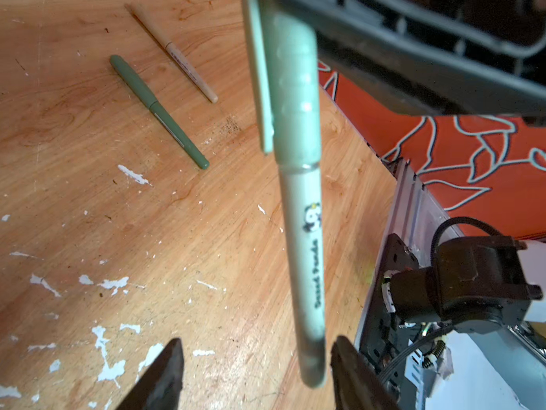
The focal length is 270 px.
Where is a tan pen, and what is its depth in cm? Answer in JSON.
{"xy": [138, 10], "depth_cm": 31.1}
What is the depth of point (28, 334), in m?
0.17
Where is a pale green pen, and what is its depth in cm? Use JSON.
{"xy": [280, 38], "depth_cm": 6.1}
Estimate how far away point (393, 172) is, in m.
0.56
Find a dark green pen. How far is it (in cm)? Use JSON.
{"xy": [128, 74], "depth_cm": 26.8}
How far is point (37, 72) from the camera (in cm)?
23.0
